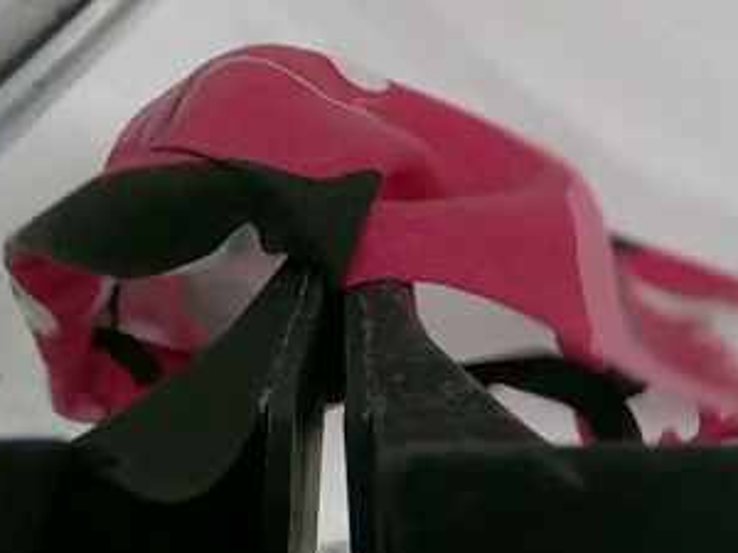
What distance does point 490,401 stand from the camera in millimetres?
90

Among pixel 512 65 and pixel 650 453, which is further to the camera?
pixel 512 65

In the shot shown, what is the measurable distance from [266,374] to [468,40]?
1.354 feet

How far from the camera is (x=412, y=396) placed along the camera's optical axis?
0.091 m

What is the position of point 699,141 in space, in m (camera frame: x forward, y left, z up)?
(0.487, -0.170, 0.069)

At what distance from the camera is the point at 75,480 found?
4.0 centimetres

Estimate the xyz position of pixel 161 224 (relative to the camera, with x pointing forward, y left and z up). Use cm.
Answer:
(15.9, 3.4, 0.9)

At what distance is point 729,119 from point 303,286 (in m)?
0.421

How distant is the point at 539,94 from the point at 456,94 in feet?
0.143

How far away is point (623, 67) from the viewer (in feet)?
1.610

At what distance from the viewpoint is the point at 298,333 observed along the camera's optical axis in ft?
0.363

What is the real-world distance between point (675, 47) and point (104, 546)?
50.2 cm

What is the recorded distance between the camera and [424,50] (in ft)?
1.576

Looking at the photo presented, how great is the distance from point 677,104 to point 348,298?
0.410m

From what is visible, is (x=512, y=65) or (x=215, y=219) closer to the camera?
(x=215, y=219)

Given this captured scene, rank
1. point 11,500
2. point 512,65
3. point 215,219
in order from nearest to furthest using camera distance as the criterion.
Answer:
point 11,500, point 215,219, point 512,65

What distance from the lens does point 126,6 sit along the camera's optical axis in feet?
1.677

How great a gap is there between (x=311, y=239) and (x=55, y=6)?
0.433 meters

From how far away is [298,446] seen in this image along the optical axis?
0.319 ft

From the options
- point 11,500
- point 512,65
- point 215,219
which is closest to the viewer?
point 11,500

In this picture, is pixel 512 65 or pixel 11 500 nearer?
pixel 11 500

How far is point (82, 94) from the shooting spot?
1.503 ft

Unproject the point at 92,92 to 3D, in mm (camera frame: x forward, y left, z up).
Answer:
(459, 134, 89)
